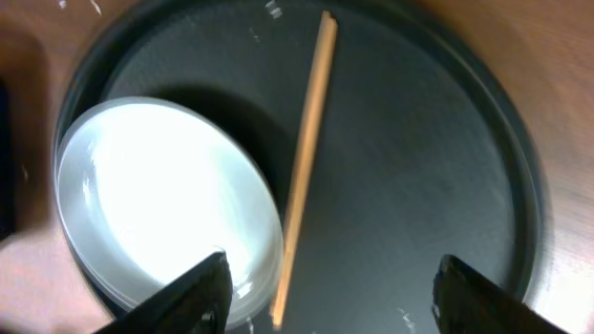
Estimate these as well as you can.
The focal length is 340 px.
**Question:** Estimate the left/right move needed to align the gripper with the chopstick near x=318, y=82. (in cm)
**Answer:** 1.0 centimetres left.

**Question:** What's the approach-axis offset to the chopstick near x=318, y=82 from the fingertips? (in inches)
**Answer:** 5.9 inches.

